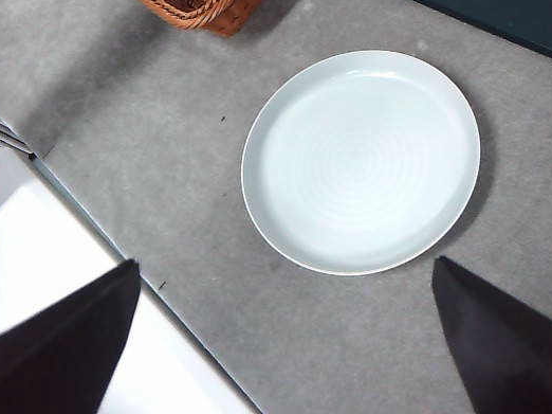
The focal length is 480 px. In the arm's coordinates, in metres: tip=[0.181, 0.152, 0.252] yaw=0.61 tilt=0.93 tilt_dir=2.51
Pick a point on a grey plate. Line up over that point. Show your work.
Grey plate: pixel (360, 160)
Spot straight below the gripper: (425, 360)
Error right in the image ≈ -0.030 m
Error up in the image ≈ 0.145 m
Image right, in the arm's axes = (cos(yaw), sin(yaw)) = (cos(0.61), sin(0.61)) = (0.820, 0.573)
Image up, in the arm's axes = (-sin(yaw), cos(yaw)) = (-0.573, 0.820)
Move = error right × image right + error up × image up = -0.030 × (0.820, 0.573) + 0.145 × (-0.573, 0.820) = (-0.108, 0.102) m
Goal = tip + move = (0.181, 0.152) + (-0.108, 0.102) = (0.073, 0.254) m
Distance to move = √((-0.108)² + 0.102²) = 0.149 m
Lined up before the move (within 0.02 m)? 0.149 ≥ 0.02, so no
